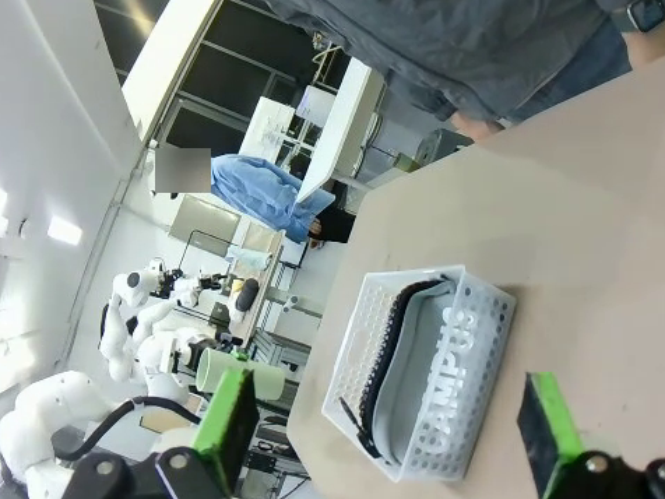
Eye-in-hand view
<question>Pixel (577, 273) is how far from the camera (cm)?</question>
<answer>44.9 centimeters</answer>
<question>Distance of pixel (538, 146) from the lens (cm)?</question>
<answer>59.4 centimeters</answer>
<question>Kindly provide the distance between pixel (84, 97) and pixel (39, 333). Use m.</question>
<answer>2.480 meters</answer>
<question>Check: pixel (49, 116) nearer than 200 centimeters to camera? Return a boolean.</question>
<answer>False</answer>
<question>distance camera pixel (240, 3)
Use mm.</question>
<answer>6045 millimeters</answer>
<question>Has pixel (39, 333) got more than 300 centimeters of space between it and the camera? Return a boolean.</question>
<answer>True</answer>
